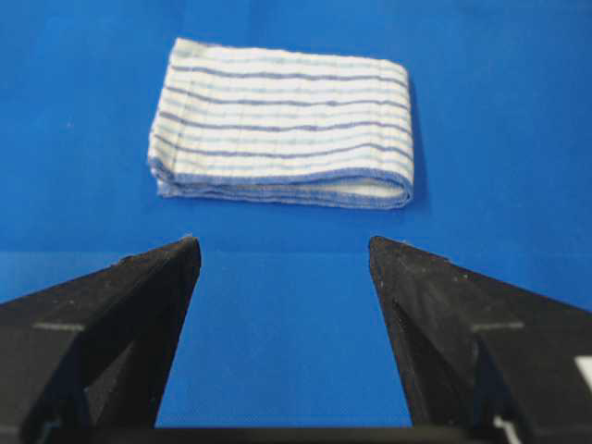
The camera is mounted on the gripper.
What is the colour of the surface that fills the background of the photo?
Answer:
Blue
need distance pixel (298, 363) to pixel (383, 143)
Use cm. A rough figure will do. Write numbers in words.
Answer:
Sixteen centimetres.
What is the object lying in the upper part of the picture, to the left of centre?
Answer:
A folded striped cloth
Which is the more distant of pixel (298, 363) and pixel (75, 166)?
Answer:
Pixel (75, 166).
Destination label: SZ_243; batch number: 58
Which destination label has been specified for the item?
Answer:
The specified destination label is SZ_243.
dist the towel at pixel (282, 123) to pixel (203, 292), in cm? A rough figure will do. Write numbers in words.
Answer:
Fourteen centimetres.
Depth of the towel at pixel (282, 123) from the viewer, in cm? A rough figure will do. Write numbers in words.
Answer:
Forty-two centimetres.
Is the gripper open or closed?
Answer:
Open
